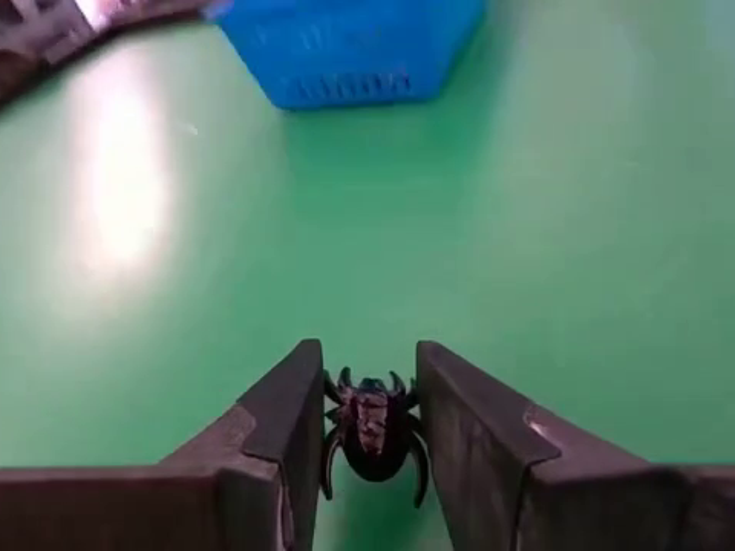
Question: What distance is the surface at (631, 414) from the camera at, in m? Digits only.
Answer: 0.111

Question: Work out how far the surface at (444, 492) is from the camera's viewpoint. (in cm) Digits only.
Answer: 8.8

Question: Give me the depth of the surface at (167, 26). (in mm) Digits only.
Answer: 540

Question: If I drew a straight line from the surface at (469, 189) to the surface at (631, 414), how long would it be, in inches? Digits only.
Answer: 3.8

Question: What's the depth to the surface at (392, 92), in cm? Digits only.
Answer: 24.5

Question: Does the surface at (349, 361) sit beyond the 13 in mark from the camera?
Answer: no

